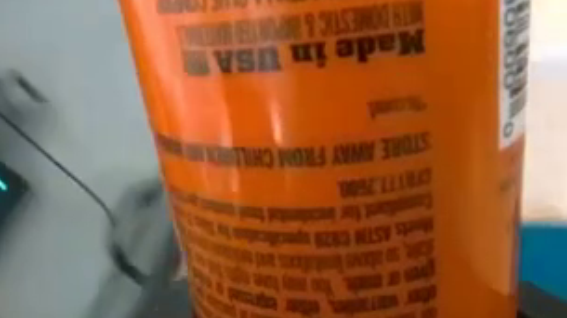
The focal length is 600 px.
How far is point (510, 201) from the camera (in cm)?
6.9
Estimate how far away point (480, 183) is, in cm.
6.4
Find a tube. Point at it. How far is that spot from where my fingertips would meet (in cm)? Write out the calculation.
Where the fingertips would meet: pixel (337, 280), depth: about 11.0 cm
Tube: pixel (333, 263), depth: about 6.4 cm
Forward = object depth - fingertip depth = 6.4 - 11.0 = -4.6 cm
Right of the fingertips: about -0.5 cm
Down from the fingertips: about -1.0 cm
Distance = sqrt(forward^2 + right^2 + down^2) = sqrt((-4.6)^2 + (-0.5)^2 + (-1.0)^2) = 4.7 cm
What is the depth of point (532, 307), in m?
0.082
